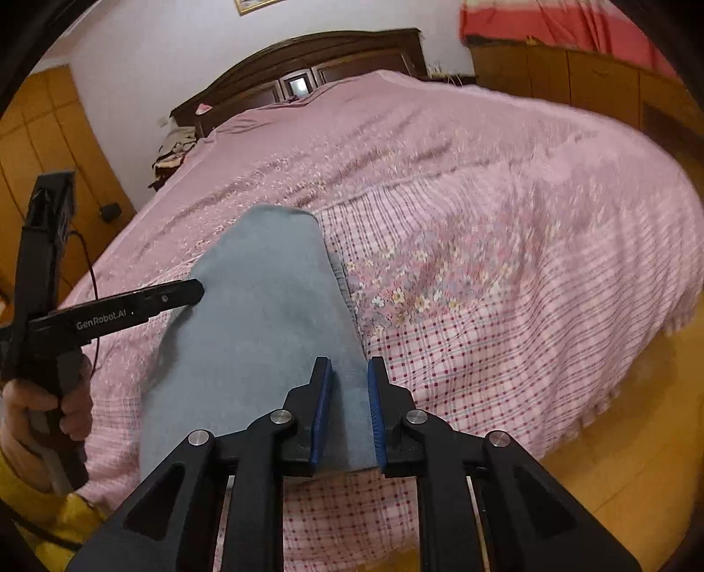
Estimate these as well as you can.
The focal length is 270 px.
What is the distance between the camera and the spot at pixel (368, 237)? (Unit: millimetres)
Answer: Approximately 238 mm.
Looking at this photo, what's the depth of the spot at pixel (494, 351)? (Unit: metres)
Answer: Approximately 0.161 m.
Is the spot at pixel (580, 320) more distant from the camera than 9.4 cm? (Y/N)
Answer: Y.
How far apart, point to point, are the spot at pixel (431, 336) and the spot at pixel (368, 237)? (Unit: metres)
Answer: Approximately 0.111 m.
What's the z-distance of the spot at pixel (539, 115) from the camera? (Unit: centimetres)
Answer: Approximately 37.4 cm.
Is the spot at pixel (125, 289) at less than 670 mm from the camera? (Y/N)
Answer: Y.
